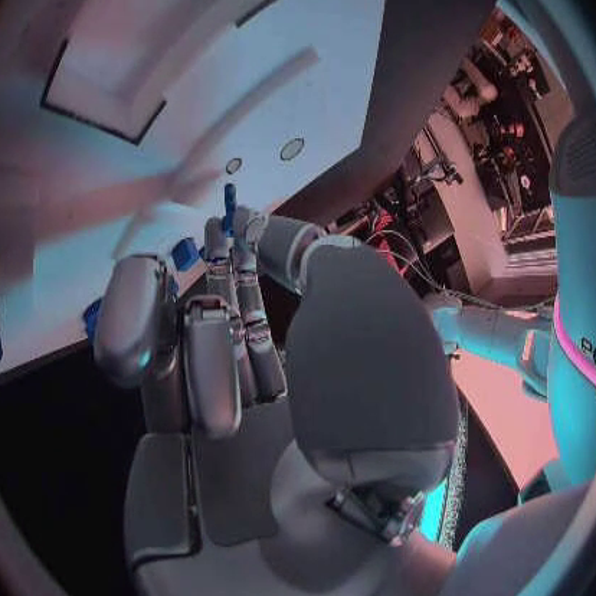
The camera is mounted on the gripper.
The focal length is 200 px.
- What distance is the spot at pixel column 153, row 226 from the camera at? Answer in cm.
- about 11.3 cm
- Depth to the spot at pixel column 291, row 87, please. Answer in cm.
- about 8.6 cm
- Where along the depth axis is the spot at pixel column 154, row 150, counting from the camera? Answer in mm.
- about 69 mm
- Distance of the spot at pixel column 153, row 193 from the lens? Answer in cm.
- about 9.0 cm
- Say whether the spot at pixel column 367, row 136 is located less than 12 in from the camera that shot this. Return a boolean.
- true
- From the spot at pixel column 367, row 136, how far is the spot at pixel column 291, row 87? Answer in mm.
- about 161 mm
